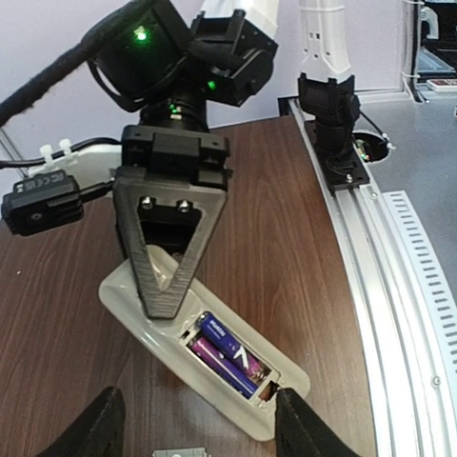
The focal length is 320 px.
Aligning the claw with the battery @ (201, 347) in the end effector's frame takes 0.001m to the right and 0.034m down.
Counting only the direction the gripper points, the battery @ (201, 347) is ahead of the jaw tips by 0.063m.
